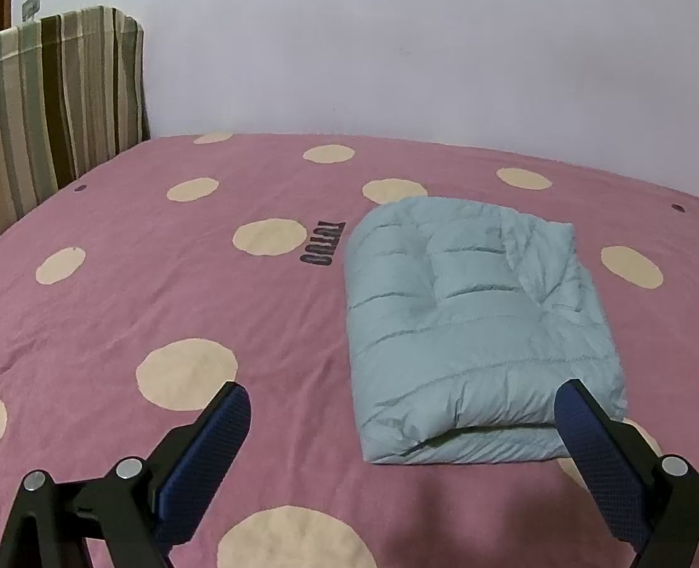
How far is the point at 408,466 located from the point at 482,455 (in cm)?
5.5

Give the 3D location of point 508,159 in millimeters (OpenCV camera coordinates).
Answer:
(331, -266, 739)

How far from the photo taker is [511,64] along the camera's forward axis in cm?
64.6

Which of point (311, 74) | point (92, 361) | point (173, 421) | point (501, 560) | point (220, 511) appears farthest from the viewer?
point (311, 74)

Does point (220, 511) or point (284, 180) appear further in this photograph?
point (284, 180)

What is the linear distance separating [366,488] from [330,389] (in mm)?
99

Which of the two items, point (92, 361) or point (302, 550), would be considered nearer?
point (302, 550)

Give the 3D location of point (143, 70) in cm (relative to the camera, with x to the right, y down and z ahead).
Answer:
(-64.8, -62.8, 91.8)

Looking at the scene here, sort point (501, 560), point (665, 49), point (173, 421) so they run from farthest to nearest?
point (665, 49)
point (173, 421)
point (501, 560)

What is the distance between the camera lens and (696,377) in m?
0.282

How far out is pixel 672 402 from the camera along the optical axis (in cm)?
26.7

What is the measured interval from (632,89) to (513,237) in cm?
58.0

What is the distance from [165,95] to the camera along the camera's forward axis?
3.103 feet

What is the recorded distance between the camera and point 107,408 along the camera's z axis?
0.296m

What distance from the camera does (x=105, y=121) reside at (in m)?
0.876

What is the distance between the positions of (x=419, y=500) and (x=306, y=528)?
81mm

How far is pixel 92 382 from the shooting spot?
31.8 cm

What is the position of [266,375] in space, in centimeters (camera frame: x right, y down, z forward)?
(-7.6, 8.2, 33.9)

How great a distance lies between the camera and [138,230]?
563 millimetres

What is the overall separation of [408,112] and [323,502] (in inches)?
30.35

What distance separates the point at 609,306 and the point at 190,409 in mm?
464

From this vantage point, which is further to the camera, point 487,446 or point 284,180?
point 284,180

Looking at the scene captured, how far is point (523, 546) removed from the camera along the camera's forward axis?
19.8 centimetres
